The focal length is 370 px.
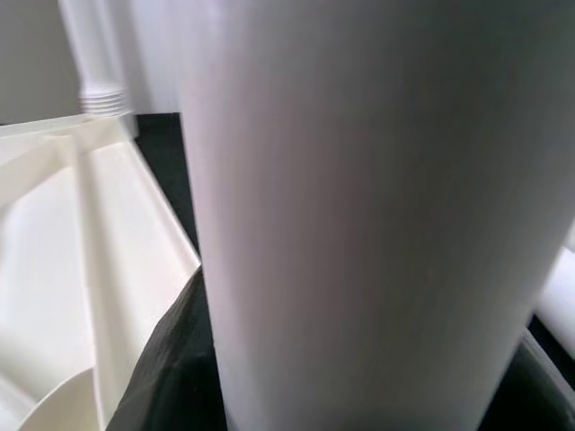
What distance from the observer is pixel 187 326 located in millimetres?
63

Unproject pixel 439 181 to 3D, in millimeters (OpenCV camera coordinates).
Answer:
(20, -4, 47)

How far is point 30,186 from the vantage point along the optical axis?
398 millimetres

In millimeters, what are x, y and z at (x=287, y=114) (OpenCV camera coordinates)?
(0, -12, 47)

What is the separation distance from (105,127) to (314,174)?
48.4 cm

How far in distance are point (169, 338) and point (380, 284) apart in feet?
0.12

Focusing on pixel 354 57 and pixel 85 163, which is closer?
pixel 354 57

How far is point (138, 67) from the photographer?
1.678 feet

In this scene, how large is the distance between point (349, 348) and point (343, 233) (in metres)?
0.02

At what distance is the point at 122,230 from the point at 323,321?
0.28 metres

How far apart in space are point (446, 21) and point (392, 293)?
0.04 m

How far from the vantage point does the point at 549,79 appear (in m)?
0.04

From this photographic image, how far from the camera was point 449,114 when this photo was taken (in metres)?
0.04

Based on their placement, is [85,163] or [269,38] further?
[85,163]

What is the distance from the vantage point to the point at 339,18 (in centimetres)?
4.3

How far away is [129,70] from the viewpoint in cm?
51.4

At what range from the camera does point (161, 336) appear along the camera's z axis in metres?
0.06

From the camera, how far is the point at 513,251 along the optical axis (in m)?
0.05

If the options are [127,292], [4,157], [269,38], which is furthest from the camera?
[4,157]

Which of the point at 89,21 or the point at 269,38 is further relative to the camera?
the point at 89,21

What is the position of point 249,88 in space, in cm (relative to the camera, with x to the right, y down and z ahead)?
(-0.5, -1.4, 4.3)

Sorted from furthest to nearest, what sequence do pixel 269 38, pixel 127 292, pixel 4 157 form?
pixel 4 157
pixel 127 292
pixel 269 38
